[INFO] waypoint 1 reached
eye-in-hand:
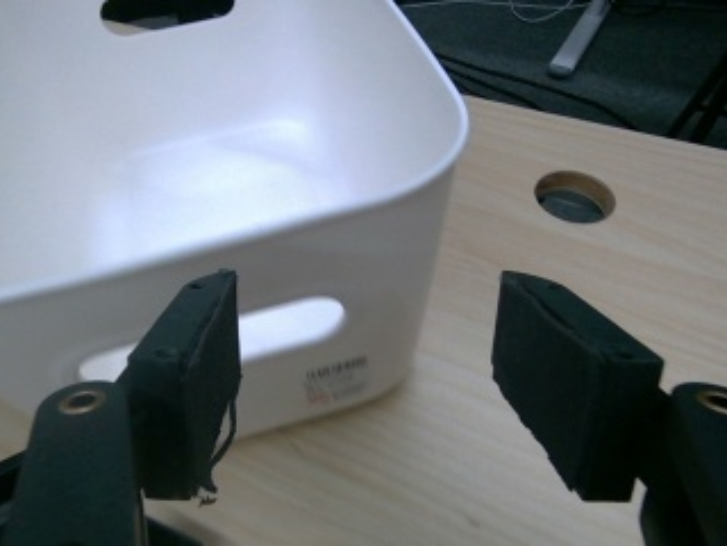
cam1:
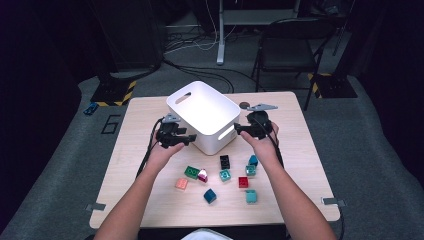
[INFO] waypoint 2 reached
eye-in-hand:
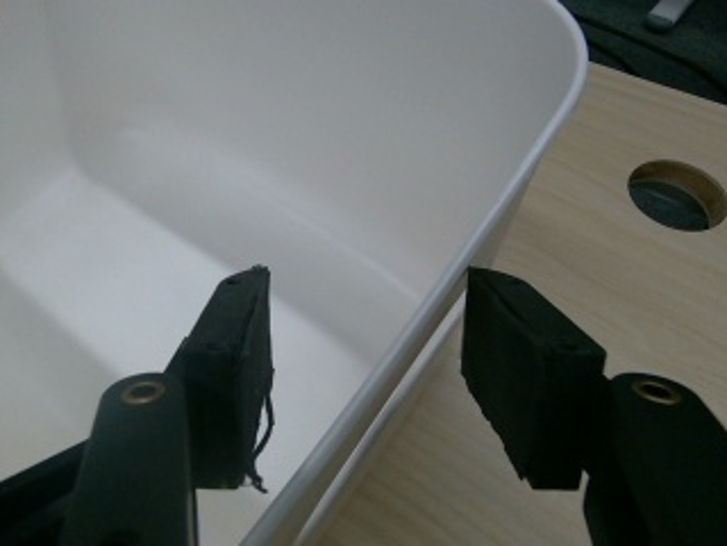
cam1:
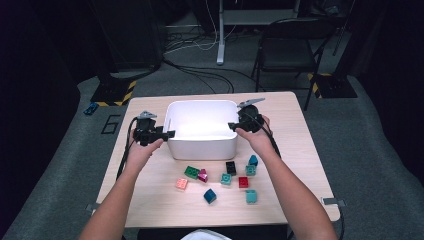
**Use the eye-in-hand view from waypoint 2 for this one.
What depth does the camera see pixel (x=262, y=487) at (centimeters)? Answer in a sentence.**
From where the picture was taken, pixel (x=262, y=487) is about 19.3 cm away.

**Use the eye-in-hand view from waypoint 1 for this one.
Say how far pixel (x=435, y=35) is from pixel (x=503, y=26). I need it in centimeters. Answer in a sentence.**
The estimated distance from pixel (x=503, y=26) to pixel (x=435, y=35) is 24.0 cm.

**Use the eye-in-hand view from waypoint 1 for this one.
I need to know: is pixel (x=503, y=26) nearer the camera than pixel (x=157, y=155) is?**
No

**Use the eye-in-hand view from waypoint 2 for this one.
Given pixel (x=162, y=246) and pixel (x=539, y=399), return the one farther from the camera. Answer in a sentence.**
Out of pixel (x=162, y=246) and pixel (x=539, y=399), the one further from the camera is pixel (x=162, y=246).

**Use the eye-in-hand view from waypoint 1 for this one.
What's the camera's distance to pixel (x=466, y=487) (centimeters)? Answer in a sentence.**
Pixel (x=466, y=487) appears at a camera distance of 22.3 cm.

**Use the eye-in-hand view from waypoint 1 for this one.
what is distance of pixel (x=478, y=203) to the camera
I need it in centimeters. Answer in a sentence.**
The depth at pixel (x=478, y=203) is 33.1 cm.

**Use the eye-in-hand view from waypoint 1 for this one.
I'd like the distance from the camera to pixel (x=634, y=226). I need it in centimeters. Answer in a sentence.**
The camera's distance to pixel (x=634, y=226) comes out to 31.8 cm.

